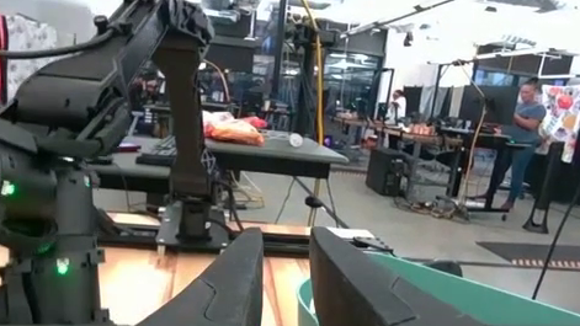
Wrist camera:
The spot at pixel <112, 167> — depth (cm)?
Looks like 93 centimeters.
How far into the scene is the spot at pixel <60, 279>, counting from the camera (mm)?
247 millimeters, roughly.
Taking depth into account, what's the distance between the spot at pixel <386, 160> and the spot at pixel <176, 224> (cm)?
About 424 centimeters.
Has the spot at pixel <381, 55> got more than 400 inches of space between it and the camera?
nope
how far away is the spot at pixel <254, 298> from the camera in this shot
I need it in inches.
The depth is 3 inches.
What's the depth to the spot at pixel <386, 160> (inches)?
Approximately 187 inches.
